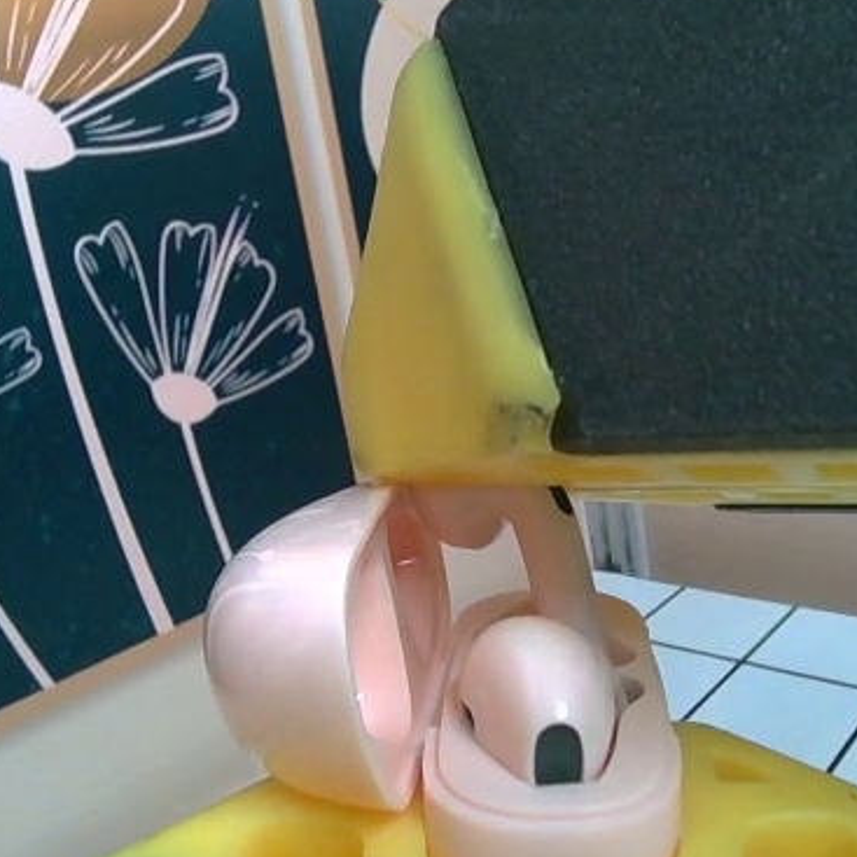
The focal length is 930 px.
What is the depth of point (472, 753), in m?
0.070
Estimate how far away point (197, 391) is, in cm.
57.0
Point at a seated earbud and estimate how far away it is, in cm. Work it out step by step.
Pixel: (538, 690)
Endpoints: (538, 617), (538, 783)
Size in pixels = 783 - 617 = 166 px
Physical size ≈ 1.3 cm
Distance from the camera = focal length · physical size / size in pixels = 930 · 1.3 / 166 = 7.3 cm
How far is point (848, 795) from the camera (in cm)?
7.4
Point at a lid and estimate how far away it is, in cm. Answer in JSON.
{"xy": [325, 629], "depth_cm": 6.7}
